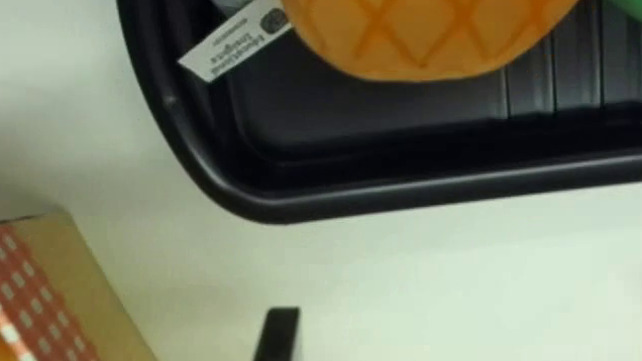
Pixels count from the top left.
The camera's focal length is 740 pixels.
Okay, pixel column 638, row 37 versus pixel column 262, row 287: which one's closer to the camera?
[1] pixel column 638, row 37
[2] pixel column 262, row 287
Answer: 1
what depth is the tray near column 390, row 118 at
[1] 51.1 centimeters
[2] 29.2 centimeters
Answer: 2
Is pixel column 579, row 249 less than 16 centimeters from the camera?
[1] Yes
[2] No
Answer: 2
